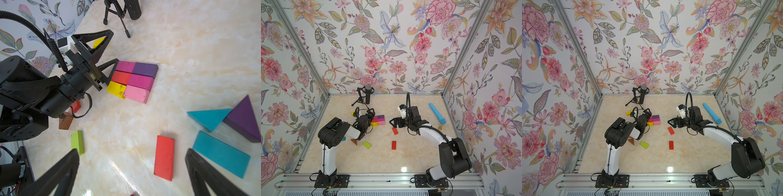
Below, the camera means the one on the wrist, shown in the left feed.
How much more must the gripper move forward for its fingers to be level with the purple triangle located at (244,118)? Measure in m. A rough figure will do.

It's 0.05 metres.

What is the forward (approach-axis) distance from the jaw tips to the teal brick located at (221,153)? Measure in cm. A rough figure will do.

Looks like 4 centimetres.

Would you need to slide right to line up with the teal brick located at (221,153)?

yes

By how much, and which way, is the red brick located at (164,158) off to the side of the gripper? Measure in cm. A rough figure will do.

Roughly 5 centimetres to the right.

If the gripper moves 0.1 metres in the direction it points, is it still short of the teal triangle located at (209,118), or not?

no

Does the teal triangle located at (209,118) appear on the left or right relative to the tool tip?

right

